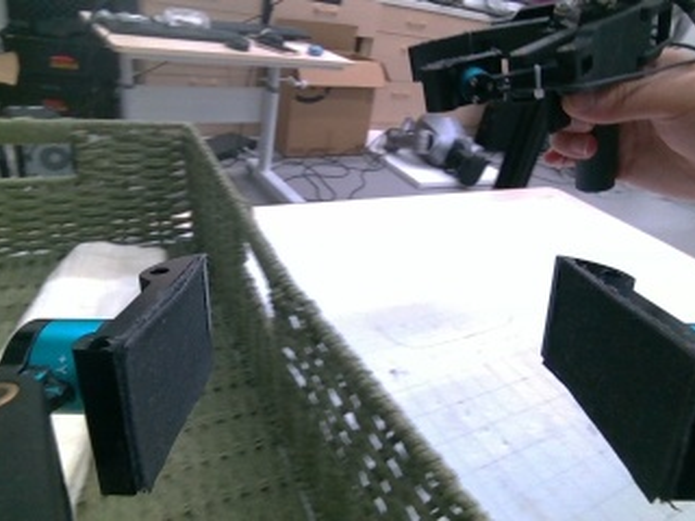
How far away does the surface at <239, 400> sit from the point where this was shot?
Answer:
~29.7 cm
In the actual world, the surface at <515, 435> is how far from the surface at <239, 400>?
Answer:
~18.6 cm
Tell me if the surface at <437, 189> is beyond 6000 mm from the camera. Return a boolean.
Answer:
False
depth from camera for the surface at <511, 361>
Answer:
~38.9 cm
